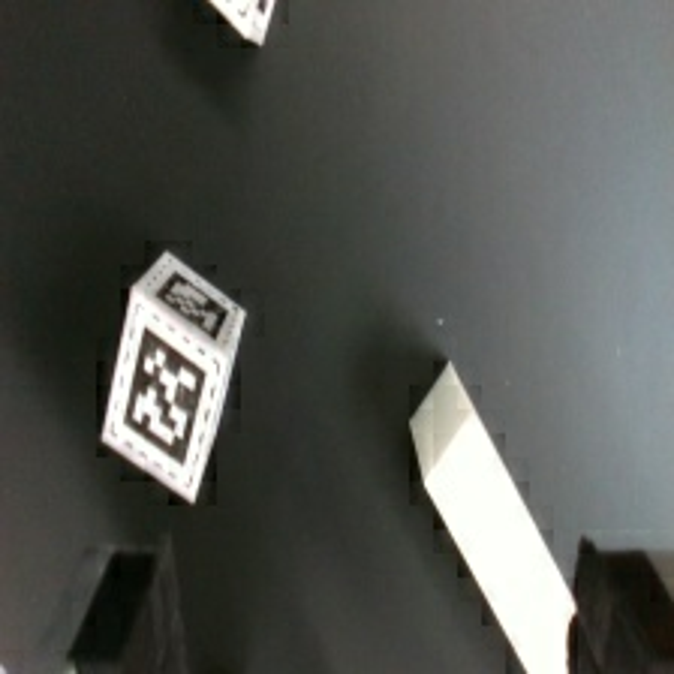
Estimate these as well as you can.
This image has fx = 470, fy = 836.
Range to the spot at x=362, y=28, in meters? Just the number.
0.16
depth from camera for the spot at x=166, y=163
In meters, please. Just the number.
0.17
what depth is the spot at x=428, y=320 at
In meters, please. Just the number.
0.18
